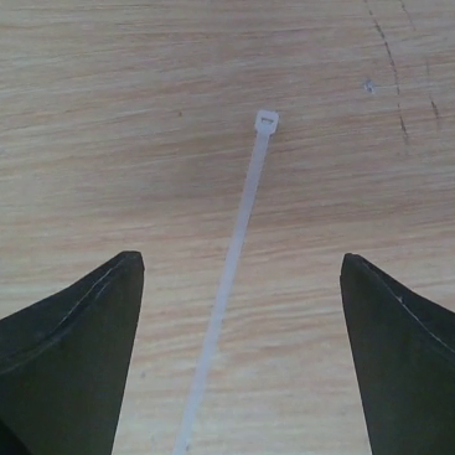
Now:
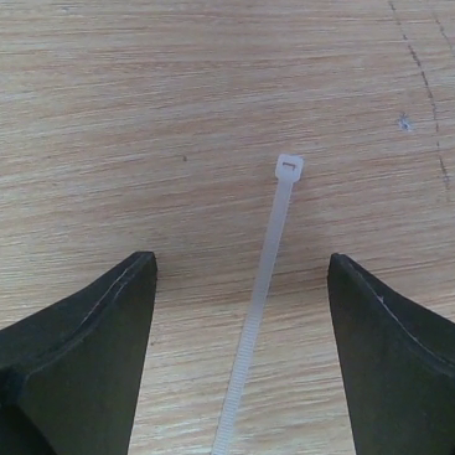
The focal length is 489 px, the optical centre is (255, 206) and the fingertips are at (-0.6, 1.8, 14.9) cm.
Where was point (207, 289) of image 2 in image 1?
[196, 225]
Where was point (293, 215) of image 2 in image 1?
[269, 163]
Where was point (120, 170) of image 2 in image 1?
[127, 122]
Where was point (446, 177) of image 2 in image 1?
[406, 134]
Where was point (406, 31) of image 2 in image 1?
[371, 7]
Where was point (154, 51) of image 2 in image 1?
[158, 24]
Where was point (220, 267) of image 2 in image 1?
[208, 207]
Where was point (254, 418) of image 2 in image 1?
[232, 339]
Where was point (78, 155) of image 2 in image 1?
[93, 110]
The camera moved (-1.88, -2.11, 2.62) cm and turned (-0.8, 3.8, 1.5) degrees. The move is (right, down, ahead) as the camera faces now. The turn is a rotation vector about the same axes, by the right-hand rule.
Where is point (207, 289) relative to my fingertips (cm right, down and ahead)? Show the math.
In image 1: (196, 225)
Lens distortion: small
With the camera's turn undone = (196, 225) rotated by (0.8, -3.8, -1.5) degrees = (163, 220)
Shift in y = 220 − 289 = -69 px
Pixels from centre = 220 − 206 = 14 px
Depth = (focal length × move down − pixels from centre × move ahead) / shift = (489 × (-2.11) − 14 × 2.62) / (-69) = (-1031.79 − 36.68) / (-69) = -1068.47 / (-69) = 15.5 cm
Right of the camera = (x − centre x) × depth / focal length = (207 − 255) × 15.5 / 489 = -1.5 cm
Down from the camera = (y − centre y) × depth / focal length = (289 − 206) × 15.5 / 489 = 2.6 cm
From the fingertips = (right, down, depth) − fingertips = (-1.5, 2.6, 15.5) − (-0.6, 1.8, 14.9) = (-0.9, 0.8, 0.6) cm
Would the fingertips close on that exact spot? maybe
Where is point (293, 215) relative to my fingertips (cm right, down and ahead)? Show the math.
In image 1: (269, 163)
Lens distortion: small
With the camera's turn undone = (269, 163) rotated by (0.8, -3.8, -1.5) degrees = (235, 156)
Shift in y = 156 − 215 = -59 px
Pixels from centre = 156 − 206 = -50 px
Depth = (focal length × move down − pixels from centre × move ahead) / shift = (489 × (-2.11) − (-50) × 2.62) / (-59) = (-1031.79 − (-131)) / (-59) = -900.79 / (-59) = 15.3 cm
Right of the camera = (x − centre x) × depth / focal length = (293 − 255) × 15.3 / 489 = 1.2 cm
Down from the camera = (y − centre y) × depth / focal length = (215 − 206) × 15.3 / 489 = 0.3 cm
From the fingertips = (right, down, depth) − fingertips = (1.2, 0.3, 15.3) − (-0.6, 1.8, 14.9) = (1.8, -1.5, 0.4) cm
Would the fingertips close on that exact spot? maybe
